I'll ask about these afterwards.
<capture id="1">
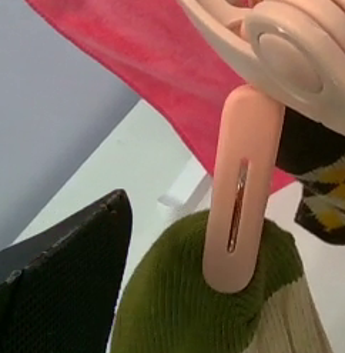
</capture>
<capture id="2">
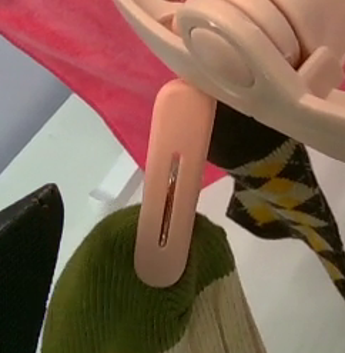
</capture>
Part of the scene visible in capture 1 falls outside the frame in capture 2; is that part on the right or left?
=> left
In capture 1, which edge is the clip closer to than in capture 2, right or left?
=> right
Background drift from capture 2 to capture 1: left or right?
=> right
